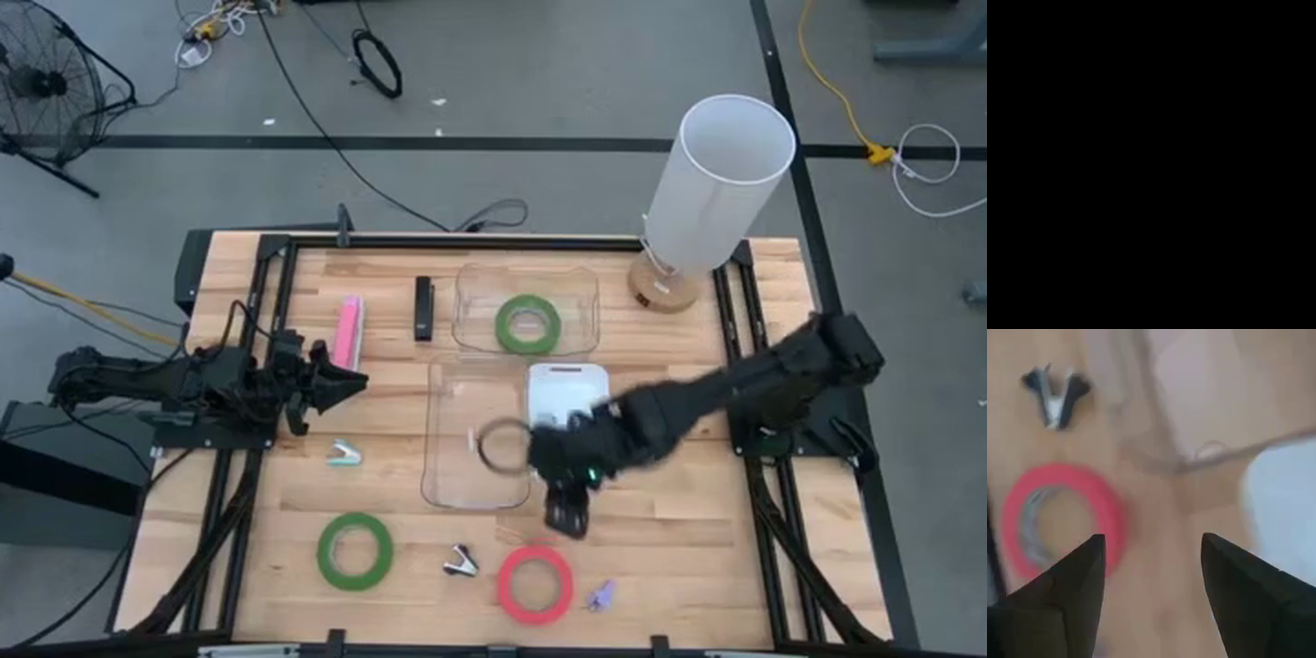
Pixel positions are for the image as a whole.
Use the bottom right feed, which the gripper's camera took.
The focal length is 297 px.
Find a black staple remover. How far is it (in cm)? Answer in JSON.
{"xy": [1055, 393], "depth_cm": 28.1}
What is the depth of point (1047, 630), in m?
0.048
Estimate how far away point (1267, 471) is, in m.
0.229
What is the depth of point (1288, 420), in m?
0.229
